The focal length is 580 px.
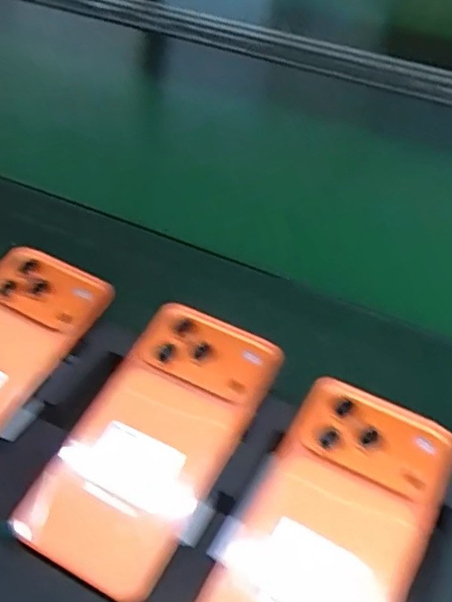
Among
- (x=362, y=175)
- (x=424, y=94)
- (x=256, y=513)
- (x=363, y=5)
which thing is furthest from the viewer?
(x=363, y=5)

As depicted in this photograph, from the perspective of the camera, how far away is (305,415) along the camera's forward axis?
1.024 ft

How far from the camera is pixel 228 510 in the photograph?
298 millimetres

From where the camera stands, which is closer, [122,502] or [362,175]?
[122,502]

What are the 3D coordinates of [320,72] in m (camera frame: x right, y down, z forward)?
(0.120, -0.290, 0.796)

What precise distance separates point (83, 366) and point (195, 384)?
71 millimetres

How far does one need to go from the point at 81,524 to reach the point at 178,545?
51mm

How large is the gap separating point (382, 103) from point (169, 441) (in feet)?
1.94

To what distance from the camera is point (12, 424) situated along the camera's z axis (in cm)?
33.1

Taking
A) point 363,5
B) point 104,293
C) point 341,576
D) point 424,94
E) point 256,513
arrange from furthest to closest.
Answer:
point 363,5, point 424,94, point 104,293, point 256,513, point 341,576

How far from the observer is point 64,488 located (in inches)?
11.59

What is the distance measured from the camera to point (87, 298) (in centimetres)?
36.6

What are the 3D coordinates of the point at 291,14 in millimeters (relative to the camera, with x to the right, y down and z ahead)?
(133, -578, 1277)

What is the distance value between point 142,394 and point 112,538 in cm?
8.1

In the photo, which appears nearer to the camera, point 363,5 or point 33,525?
point 33,525

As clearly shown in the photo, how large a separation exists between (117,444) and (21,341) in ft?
0.31

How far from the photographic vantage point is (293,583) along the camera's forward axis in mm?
264

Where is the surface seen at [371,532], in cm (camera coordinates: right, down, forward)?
(7.0, 11.2, 27.3)

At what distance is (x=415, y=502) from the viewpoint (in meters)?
0.28

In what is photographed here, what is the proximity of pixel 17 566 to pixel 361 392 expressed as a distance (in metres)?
0.20

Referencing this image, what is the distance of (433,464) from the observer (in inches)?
11.55

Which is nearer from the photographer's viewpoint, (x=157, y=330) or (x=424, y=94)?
(x=157, y=330)

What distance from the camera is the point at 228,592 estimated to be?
10.39 inches
